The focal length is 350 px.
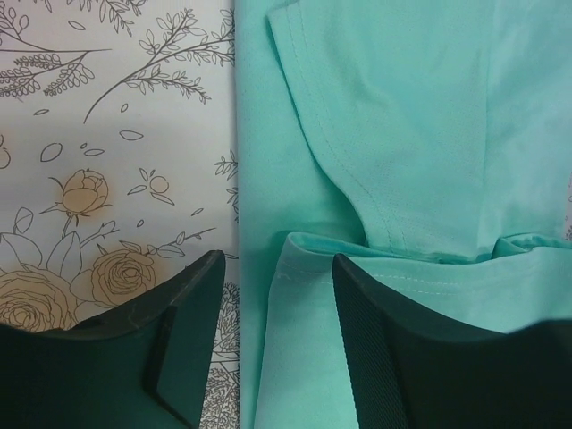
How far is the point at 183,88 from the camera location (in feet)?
0.494

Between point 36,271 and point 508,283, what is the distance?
0.259 m

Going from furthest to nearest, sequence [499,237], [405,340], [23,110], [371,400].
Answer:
1. [499,237]
2. [23,110]
3. [371,400]
4. [405,340]

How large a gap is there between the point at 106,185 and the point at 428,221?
0.151 metres

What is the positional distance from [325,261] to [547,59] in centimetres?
18.7

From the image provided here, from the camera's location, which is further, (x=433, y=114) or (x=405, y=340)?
(x=433, y=114)

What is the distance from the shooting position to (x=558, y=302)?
9.60 inches

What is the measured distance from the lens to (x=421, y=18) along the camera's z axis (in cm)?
18.0

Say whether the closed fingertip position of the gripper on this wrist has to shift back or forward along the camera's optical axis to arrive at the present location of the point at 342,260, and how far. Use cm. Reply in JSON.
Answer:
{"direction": "back", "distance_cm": 2.1}

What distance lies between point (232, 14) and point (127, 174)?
0.084m

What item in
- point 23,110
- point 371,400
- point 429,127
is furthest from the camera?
point 429,127

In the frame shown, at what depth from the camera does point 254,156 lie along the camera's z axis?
15.9 centimetres

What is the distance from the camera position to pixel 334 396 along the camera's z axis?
179mm

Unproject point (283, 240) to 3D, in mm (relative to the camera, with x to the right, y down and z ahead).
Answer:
(2, 11, 168)

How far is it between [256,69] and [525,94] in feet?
0.532

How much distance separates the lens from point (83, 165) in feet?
0.465

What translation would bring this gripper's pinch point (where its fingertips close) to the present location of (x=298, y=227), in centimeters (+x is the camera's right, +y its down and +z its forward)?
(1.1, -1.3, 2.0)

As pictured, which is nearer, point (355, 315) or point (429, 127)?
point (355, 315)

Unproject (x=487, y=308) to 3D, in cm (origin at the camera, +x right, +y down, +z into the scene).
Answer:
(13.2, 5.8, 22.0)

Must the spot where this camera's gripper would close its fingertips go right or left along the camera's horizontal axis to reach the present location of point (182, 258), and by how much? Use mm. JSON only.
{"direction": "left", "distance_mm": 43}

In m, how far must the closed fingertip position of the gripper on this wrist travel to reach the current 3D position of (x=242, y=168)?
0.044

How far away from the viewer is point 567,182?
0.240m

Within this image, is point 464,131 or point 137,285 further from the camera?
point 464,131

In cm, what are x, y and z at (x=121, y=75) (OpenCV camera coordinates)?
(-6.4, -5.8, 14.2)

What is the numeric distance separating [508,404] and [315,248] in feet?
0.405

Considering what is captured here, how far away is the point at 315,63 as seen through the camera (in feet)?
0.528

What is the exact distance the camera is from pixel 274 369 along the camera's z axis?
6.63 inches
